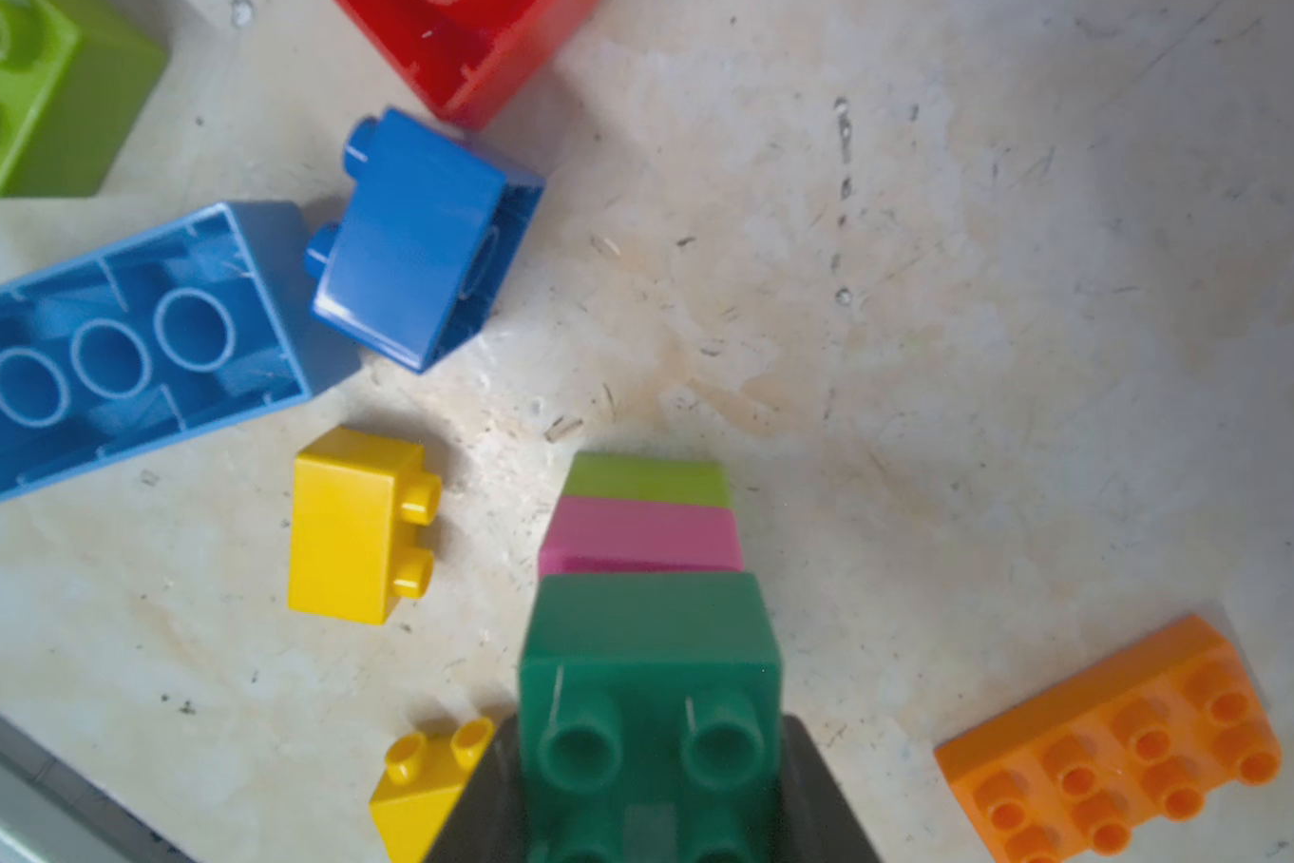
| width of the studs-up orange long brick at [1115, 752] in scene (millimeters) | 33 |
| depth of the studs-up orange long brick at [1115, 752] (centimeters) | 14 |
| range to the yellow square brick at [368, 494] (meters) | 0.12 |
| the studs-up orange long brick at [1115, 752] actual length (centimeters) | 6 |
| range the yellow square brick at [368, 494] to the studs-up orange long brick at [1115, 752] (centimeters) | 16 |
